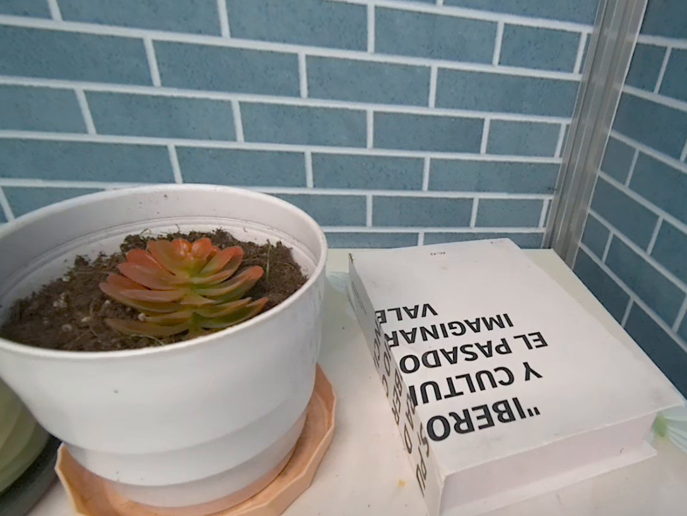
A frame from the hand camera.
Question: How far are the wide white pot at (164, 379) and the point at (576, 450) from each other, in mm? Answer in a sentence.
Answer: Between the wide white pot at (164, 379) and the point at (576, 450), the distance is 209 millimetres.

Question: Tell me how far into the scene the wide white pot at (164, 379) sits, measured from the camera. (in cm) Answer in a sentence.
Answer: In this image, the depth of the wide white pot at (164, 379) is roughly 15.8 centimetres.

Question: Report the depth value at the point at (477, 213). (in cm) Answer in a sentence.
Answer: The point at (477, 213) appears at a camera distance of 52.2 centimetres.

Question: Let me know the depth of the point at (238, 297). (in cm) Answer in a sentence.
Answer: The point at (238, 297) sits 21.0 centimetres from the camera.

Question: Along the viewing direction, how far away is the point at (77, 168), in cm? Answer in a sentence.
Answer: The point at (77, 168) sits 49.7 centimetres from the camera.

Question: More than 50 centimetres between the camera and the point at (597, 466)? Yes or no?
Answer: No

